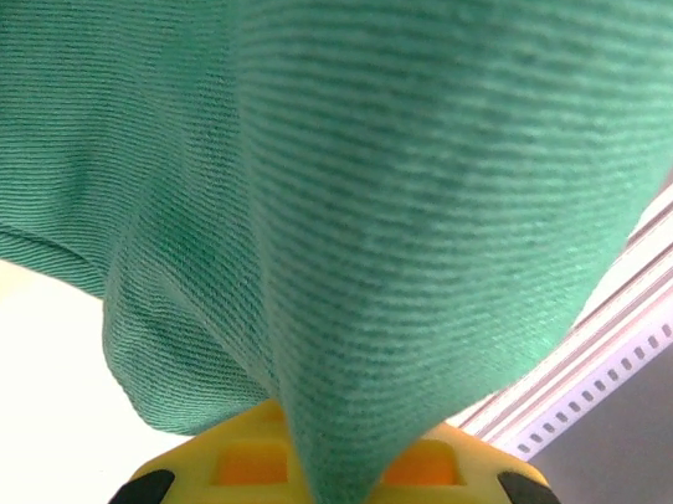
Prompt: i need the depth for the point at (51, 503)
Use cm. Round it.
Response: It's about 22 cm away.

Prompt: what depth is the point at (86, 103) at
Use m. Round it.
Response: Maybe 0.12 m.

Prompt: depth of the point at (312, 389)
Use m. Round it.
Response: Looks like 0.06 m.

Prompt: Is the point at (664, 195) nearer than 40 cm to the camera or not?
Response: yes

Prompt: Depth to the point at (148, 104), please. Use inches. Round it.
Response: About 4 in.

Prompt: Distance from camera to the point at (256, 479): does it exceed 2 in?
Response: yes

